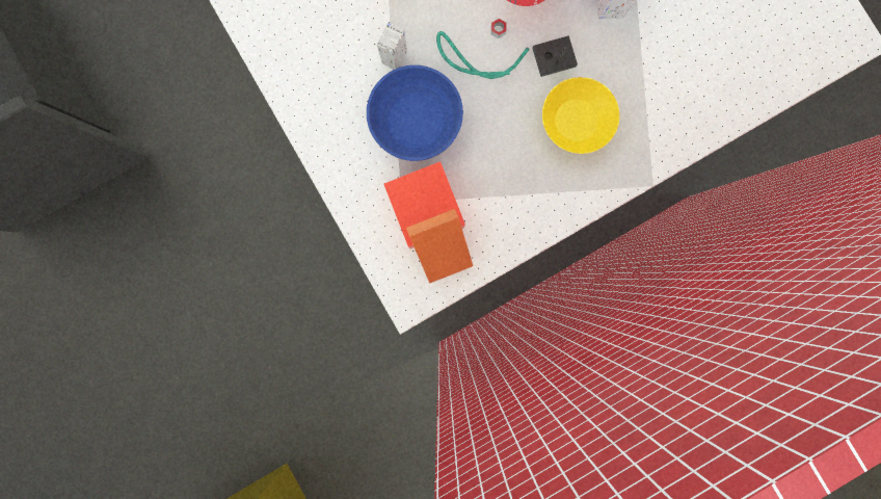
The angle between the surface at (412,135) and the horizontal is 0 deg.
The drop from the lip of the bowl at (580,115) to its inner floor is 2.8cm.
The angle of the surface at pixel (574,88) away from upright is 44 deg.
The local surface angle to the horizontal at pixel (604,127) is 44 deg.
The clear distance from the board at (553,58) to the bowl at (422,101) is 15.4cm.
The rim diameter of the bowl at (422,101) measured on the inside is 14.9cm.
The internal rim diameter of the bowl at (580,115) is 12.5cm.
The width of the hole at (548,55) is 1.4cm.
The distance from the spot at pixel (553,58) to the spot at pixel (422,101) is 23.5cm.
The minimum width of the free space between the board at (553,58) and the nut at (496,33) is 5.2cm.
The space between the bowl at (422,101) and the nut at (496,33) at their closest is 12.5cm.
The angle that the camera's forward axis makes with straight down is 3 deg.
